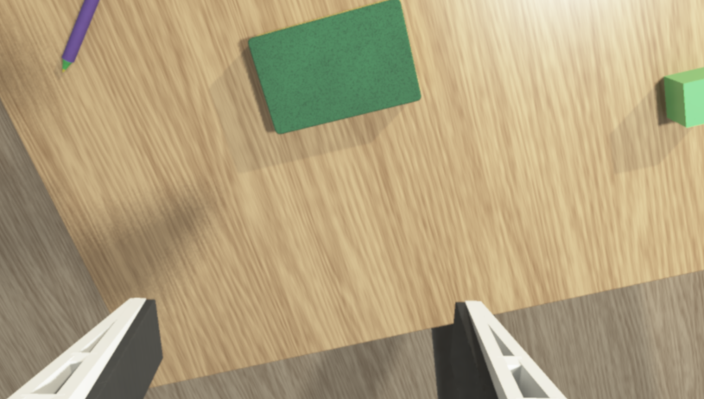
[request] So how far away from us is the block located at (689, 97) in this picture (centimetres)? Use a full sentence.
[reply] Along the camera's viewing axis, the block located at (689, 97) is 37.8 cm out.
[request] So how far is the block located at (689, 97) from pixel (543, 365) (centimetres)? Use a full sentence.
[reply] The distance separating the block located at (689, 97) and pixel (543, 365) is roughly 113.9 cm.
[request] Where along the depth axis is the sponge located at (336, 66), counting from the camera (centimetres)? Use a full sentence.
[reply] Judging by eye, the sponge located at (336, 66) is 39.0 cm from the camera.
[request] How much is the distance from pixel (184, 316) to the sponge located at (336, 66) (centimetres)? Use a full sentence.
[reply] The sponge located at (336, 66) lies at a distance from pixel (184, 316) of about 26.1 cm.
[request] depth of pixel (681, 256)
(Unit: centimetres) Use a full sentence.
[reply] The distance between the lens and pixel (681, 256) is 45.0 cm.
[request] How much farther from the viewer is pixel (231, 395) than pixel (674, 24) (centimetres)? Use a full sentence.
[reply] The additional distance from the camera to pixel (231, 395), beyond pixel (674, 24), is 110.2 cm.
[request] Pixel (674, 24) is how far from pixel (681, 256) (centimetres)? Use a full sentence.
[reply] distance from pixel (681, 256) to pixel (674, 24) is roughly 17.6 cm
